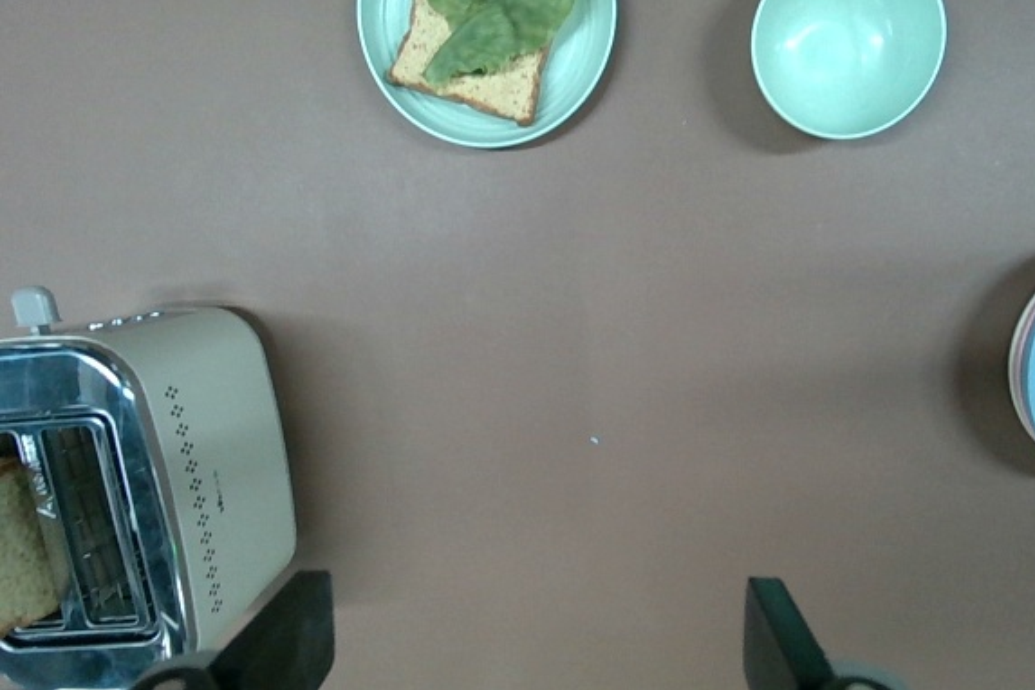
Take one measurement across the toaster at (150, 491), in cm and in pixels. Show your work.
Real size ~ 18.1 cm
Edges: (33, 491), (289, 491)
Size in pixels = 289 - 33 = 256 px
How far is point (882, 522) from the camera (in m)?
0.608
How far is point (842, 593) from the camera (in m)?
0.622
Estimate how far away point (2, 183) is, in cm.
59.4
